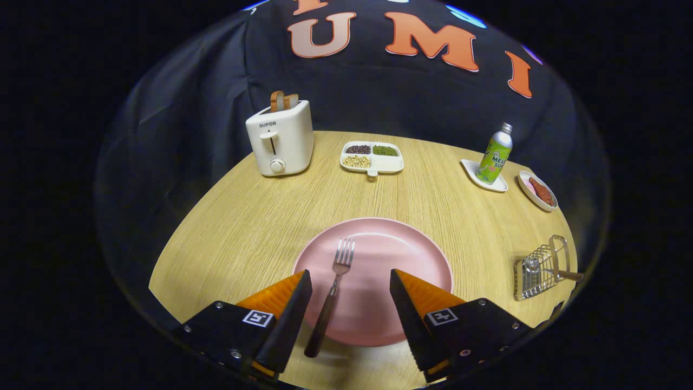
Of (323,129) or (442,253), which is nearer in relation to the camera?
(442,253)

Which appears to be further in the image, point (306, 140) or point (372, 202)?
point (306, 140)

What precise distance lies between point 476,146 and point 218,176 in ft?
3.807

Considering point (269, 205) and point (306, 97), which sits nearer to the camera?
point (269, 205)

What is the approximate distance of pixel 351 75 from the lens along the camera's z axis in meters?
0.485

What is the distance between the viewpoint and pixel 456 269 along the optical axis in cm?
21.3

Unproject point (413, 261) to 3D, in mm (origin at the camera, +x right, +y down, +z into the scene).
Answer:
(88, 94, 222)

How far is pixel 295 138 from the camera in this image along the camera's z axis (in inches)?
12.94

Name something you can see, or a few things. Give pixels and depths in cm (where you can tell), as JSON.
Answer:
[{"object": "pink plate", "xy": [401, 254], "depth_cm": 23.2}, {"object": "wire cutlery holder", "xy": [538, 271]}, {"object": "green bottle", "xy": [495, 154], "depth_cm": 31.1}, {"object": "white toaster", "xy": [280, 140], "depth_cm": 31.8}, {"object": "tabletop", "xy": [243, 227], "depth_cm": 27.0}, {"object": "fork", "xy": [331, 292], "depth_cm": 17.3}]

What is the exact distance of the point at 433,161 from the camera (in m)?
0.463

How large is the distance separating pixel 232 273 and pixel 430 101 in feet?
2.529

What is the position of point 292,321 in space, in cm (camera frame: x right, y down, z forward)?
(-3.5, 8.3, 8.0)

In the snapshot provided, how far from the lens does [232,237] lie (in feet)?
0.826

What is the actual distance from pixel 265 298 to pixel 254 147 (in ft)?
1.136

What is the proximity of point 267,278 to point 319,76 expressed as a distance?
2.433 feet

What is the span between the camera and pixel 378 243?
0.247 metres

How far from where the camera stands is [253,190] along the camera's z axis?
0.349m

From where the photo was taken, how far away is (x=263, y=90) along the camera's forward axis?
22.66 inches
